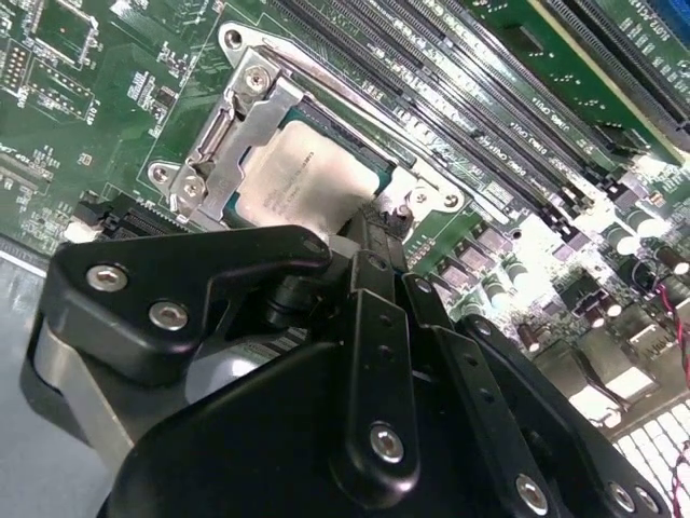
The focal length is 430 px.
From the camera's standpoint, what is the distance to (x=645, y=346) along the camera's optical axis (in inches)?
7.12

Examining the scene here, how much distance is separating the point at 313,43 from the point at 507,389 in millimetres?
115

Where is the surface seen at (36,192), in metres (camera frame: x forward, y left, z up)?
(0.163, 0.118, 0.025)

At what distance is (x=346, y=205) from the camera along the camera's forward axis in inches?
6.19

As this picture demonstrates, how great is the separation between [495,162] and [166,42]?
0.388 ft

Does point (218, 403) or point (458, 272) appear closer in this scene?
point (218, 403)

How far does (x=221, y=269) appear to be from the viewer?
8.6cm

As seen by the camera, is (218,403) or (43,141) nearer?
(218,403)

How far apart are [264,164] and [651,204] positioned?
5.82 inches

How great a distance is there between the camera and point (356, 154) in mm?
148

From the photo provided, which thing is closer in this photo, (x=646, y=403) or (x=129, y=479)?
(x=129, y=479)

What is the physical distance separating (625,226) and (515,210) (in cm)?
4.4

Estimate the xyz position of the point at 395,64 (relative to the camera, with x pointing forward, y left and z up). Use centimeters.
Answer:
(13.7, -1.7, 6.2)

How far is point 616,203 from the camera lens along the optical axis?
0.144 m

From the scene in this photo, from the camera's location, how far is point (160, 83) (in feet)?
0.466

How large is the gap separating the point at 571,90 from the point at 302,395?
0.119 meters

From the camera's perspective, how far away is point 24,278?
0.167 meters

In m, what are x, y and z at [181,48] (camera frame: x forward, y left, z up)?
(0.136, 0.052, 0.067)

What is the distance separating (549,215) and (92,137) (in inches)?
6.64

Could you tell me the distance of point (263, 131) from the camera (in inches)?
5.64

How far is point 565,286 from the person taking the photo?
18.4cm

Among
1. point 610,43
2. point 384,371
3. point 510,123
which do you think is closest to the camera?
point 384,371

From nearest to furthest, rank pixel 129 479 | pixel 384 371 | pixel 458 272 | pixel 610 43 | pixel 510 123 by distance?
pixel 129 479, pixel 384 371, pixel 610 43, pixel 510 123, pixel 458 272
